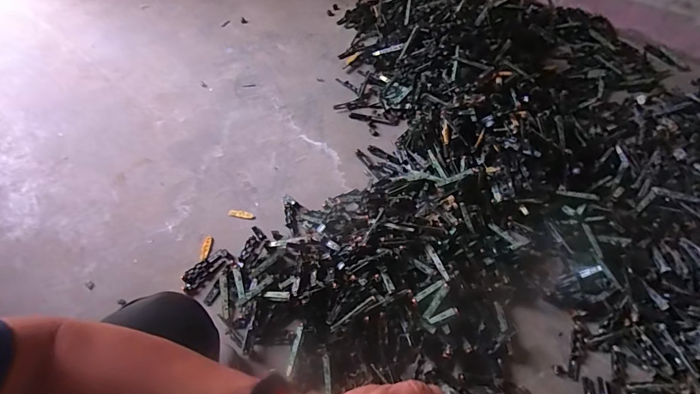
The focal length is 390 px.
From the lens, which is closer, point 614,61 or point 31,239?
point 31,239

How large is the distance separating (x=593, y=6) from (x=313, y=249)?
3.974 ft

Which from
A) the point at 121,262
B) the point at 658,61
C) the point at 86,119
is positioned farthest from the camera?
the point at 658,61

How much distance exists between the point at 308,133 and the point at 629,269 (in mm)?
831

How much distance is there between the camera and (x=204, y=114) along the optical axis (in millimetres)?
1136

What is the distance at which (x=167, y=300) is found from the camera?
1.369 feet

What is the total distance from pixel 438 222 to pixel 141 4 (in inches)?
52.34

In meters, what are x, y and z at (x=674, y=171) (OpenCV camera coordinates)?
(0.836, -0.067, 1.007)

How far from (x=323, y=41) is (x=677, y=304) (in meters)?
1.180

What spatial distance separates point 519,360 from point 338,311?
37.4 centimetres

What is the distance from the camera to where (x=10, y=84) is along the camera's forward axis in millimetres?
1192

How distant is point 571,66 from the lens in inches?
48.10

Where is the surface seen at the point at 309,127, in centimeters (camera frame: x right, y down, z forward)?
(-11.5, -19.7, 110.5)

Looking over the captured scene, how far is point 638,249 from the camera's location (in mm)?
869

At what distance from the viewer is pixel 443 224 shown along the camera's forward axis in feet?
2.865

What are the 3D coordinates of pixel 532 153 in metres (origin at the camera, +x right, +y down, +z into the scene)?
(0.413, -0.099, 0.882)

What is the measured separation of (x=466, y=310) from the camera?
0.794 m

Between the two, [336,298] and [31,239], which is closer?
[336,298]

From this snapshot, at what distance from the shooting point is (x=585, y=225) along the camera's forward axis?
862mm

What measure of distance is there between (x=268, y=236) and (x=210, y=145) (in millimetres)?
350

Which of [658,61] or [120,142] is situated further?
[658,61]

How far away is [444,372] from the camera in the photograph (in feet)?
2.533

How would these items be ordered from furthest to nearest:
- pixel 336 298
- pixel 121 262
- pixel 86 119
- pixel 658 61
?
pixel 658 61 → pixel 86 119 → pixel 121 262 → pixel 336 298
